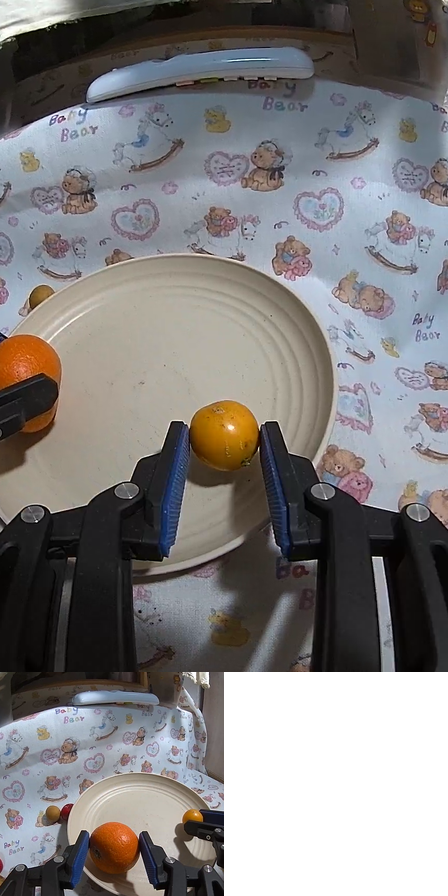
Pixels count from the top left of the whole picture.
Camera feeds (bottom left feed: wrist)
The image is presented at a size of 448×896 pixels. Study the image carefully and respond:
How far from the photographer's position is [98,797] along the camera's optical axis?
19.5cm

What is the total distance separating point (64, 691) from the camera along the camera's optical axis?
0.225 meters

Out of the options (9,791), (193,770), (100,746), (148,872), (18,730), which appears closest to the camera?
(148,872)

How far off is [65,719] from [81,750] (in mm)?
53

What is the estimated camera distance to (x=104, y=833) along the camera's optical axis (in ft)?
0.345

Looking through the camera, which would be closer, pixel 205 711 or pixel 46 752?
pixel 46 752

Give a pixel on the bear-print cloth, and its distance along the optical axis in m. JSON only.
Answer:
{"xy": [48, 752], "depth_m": 0.159}

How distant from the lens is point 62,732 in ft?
0.511

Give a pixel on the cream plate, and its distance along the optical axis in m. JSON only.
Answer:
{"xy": [157, 789], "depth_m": 0.217}

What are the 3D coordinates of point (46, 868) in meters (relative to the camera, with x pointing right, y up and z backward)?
(-0.038, -0.047, -0.059)

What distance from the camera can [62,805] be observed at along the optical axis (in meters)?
0.199

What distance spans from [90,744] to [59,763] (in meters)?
0.052

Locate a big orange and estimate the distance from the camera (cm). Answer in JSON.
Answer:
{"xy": [114, 850], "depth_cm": 9.6}

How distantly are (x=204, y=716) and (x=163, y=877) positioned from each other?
412 mm

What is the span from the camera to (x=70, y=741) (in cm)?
16.9

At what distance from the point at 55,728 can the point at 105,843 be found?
0.474ft

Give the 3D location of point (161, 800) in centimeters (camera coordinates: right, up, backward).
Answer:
(7.8, -2.5, -20.0)

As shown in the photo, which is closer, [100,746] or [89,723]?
[89,723]

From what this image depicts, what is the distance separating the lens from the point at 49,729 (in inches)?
5.71

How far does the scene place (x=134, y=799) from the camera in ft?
0.664
